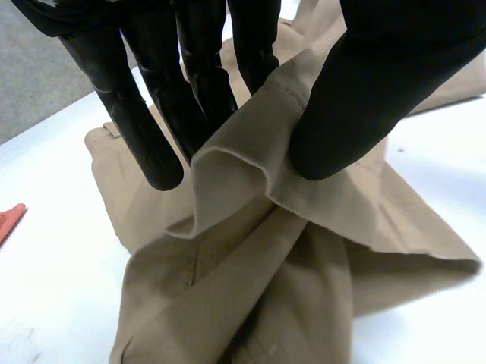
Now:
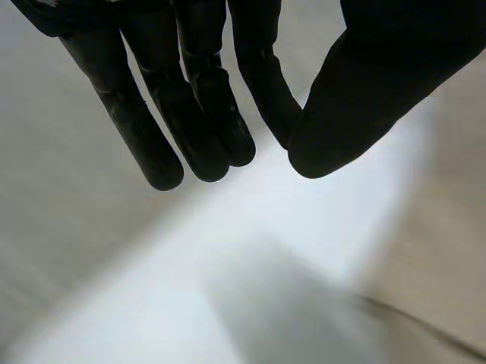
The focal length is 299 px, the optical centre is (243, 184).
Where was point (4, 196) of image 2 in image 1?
out of view
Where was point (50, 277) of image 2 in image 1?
out of view
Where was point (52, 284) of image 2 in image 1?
out of view
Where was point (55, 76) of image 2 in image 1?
out of view
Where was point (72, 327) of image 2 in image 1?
out of view
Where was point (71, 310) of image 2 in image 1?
out of view
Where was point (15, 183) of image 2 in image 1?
out of view
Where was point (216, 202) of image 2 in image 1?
[76, 117]
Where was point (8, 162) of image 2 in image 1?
out of view
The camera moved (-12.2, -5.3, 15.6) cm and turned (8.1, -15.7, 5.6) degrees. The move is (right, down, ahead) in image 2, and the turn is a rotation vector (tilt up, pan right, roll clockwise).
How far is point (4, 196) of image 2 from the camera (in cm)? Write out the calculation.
Same point in image 1: out of view, so can't triangulate
Depth ≈ 46.8 cm
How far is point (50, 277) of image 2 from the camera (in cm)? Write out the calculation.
Same point in image 1: out of view, so can't triangulate
Depth ≈ 51.3 cm
